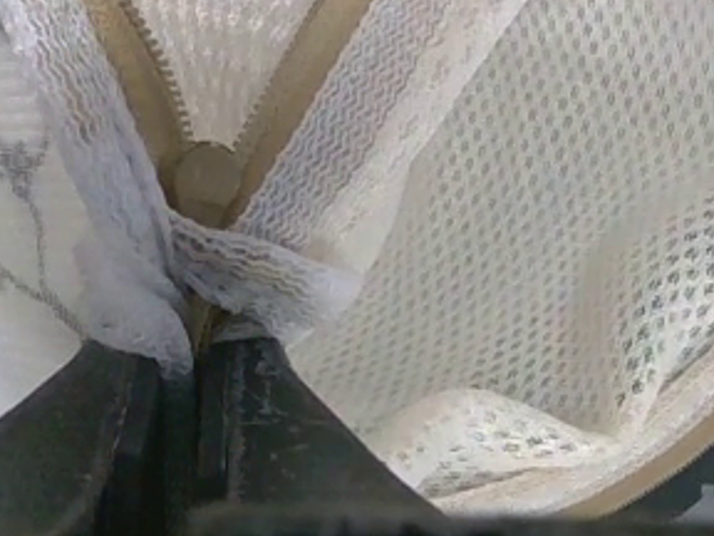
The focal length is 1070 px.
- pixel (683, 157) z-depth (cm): 16.5
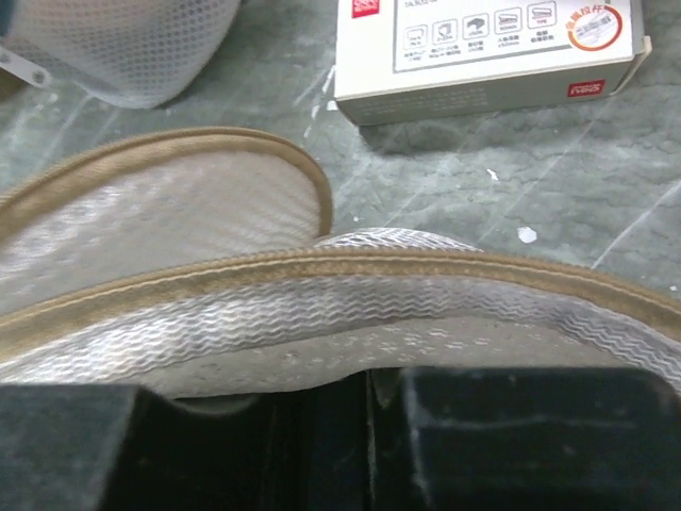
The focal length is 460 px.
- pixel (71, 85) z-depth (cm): 30.5
